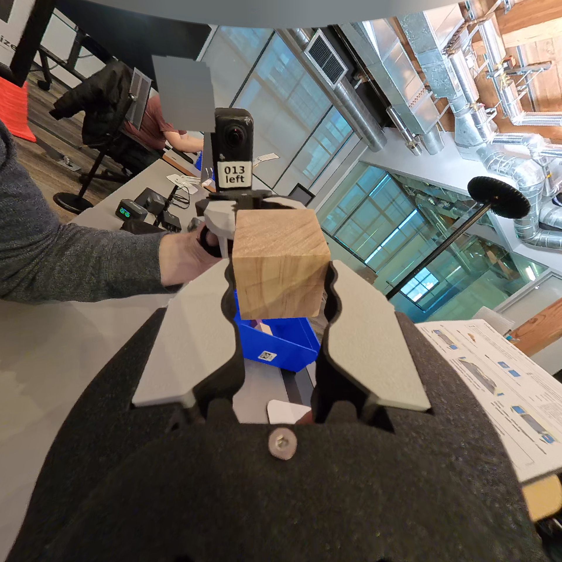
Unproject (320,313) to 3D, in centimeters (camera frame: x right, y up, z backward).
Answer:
(61.2, -49.1, -361.0)

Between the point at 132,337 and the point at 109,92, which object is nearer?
the point at 132,337

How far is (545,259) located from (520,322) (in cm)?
88.2

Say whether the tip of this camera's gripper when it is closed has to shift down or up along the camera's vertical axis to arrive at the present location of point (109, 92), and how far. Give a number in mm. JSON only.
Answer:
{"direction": "up", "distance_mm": 1360}

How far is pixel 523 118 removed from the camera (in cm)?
240.4

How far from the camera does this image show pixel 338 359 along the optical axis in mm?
71

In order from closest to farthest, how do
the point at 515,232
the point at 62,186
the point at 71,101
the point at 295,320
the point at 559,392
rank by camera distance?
the point at 559,392 → the point at 295,320 → the point at 71,101 → the point at 62,186 → the point at 515,232

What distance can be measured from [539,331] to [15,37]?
3.158 metres

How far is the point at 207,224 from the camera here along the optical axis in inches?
7.76

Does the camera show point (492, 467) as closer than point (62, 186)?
Yes

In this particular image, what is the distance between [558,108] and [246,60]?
4353 millimetres

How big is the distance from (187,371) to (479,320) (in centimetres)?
75.6

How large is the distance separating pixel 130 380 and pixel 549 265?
4618 millimetres

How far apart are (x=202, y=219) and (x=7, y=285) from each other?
96.8 cm

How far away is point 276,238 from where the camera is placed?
0.424 feet

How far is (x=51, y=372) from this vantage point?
0.314m

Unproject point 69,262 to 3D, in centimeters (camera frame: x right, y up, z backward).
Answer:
(-29.5, 2.5, -32.8)

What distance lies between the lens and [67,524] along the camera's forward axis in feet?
0.135

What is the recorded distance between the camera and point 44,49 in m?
2.660

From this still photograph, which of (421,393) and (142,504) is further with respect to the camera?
(421,393)

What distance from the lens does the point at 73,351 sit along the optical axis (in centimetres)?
34.9

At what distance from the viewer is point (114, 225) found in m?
0.676

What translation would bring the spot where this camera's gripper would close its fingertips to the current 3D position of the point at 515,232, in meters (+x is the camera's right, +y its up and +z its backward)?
(2.964, 0.605, -2.832)

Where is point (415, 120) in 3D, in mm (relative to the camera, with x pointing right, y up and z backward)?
(1806, 2156, -3166)

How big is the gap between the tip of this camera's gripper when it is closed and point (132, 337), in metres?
0.087

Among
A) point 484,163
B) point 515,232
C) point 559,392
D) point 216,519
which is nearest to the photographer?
point 216,519

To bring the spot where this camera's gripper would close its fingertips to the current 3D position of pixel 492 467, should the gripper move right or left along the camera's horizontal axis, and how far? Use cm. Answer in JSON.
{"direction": "right", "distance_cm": 4.4}
